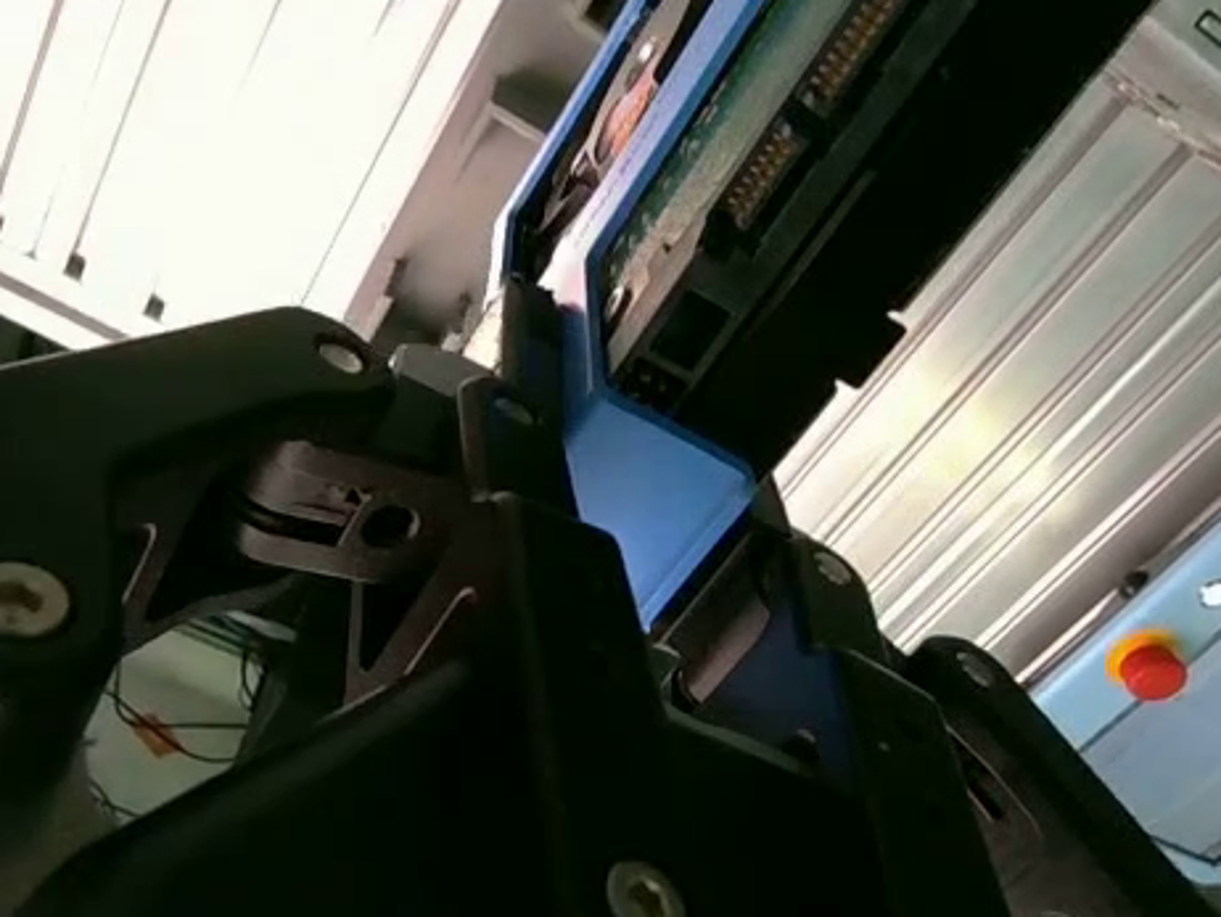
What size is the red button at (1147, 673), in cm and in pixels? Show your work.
Physical size ≈ 3.6 cm
Opposite edges: (1147, 630), (1147, 701)
Size in the image = 701 - 630 = 71 px
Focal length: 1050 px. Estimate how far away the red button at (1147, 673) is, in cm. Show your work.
Distance from the camera = focal length * physical size / size in the image = 1050 * 3.6 / 71 = 53.2 cm
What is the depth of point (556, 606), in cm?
8.6
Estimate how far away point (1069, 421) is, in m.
0.516
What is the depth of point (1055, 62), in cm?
10.6
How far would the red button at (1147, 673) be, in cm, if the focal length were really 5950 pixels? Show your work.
Distance from the camera = focal length * physical size / size in the image = 5950 * 3.6 / 71 = 301.7 cm
